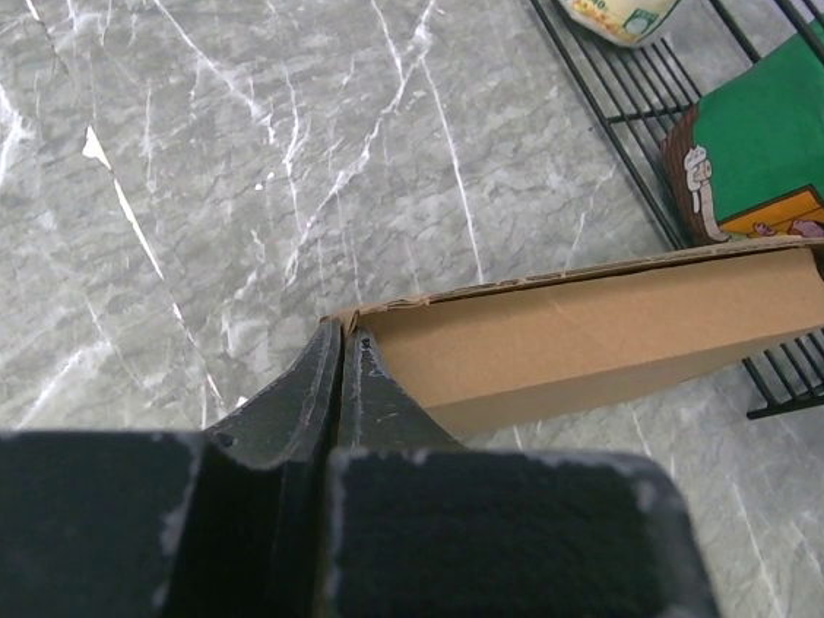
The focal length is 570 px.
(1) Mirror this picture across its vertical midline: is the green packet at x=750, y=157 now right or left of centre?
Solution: Left
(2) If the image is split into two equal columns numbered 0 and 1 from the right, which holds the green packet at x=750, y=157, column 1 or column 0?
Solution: Column 0
